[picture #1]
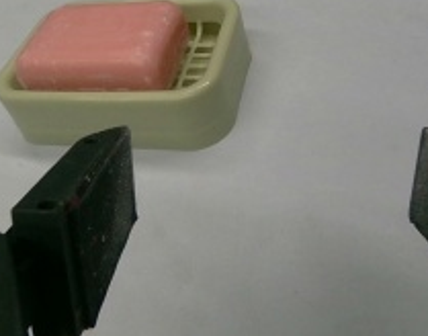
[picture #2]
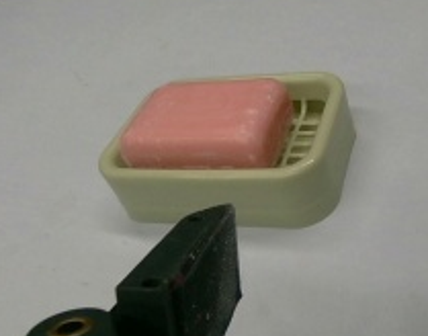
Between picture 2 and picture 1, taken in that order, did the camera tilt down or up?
Down.

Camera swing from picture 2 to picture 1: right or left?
Right.

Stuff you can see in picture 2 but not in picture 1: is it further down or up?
Up.

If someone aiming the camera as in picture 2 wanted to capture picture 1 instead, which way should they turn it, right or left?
Right.

